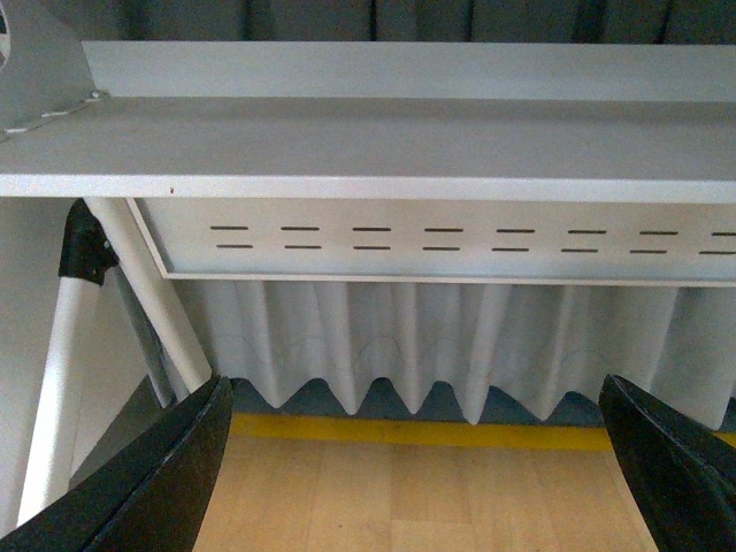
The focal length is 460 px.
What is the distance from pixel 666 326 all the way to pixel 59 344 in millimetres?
767

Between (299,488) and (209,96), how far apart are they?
1.883ft

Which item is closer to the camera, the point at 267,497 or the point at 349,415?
the point at 267,497

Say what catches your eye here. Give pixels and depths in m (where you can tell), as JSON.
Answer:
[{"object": "dark curtain", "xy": [344, 17]}, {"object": "white panel", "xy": [460, 239], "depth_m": 0.550}, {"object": "yellow strip", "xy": [460, 435]}, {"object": "white pleated cloth", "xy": [403, 344], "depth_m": 0.708}, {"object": "black joint", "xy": [84, 246], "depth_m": 0.498}, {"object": "pale grey table", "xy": [380, 150], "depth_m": 0.380}]

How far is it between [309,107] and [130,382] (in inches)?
18.62

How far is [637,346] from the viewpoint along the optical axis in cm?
68.2

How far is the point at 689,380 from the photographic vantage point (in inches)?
27.72

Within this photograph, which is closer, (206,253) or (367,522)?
(206,253)

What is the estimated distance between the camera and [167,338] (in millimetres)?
597

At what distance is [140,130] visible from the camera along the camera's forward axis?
1.421 ft

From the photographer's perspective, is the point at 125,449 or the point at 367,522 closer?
the point at 125,449

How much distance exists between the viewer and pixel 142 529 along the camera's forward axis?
0.224 feet

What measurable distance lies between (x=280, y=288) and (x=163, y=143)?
339 mm

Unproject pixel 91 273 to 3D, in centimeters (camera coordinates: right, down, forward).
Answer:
(-31.1, -1.1, 51.2)

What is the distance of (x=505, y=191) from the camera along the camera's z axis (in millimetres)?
335

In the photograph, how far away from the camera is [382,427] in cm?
81.8

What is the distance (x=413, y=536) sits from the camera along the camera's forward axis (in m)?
0.65

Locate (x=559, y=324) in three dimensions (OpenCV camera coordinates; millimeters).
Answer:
(282, 62, 672)
